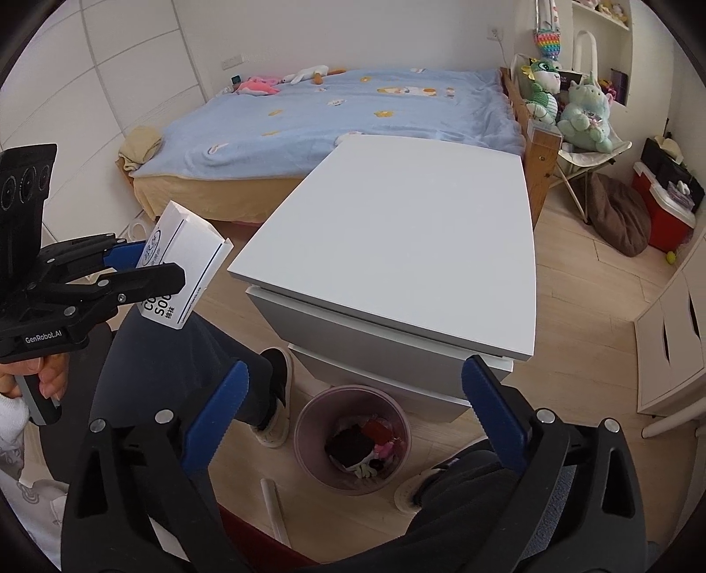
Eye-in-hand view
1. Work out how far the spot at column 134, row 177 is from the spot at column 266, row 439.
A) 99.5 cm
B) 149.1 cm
B) 149.1 cm
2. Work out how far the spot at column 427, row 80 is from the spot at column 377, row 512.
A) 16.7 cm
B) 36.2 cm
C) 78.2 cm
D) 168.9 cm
D) 168.9 cm
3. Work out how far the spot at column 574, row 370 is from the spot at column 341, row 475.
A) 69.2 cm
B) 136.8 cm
A) 69.2 cm
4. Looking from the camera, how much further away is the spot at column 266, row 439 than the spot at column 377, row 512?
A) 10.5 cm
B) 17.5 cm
A) 10.5 cm
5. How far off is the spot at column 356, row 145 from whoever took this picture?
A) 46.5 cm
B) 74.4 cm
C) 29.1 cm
A) 46.5 cm
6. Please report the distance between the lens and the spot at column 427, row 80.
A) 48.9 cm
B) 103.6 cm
B) 103.6 cm
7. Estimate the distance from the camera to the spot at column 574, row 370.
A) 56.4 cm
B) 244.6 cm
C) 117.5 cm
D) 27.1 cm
A) 56.4 cm
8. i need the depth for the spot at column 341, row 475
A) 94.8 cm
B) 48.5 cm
B) 48.5 cm
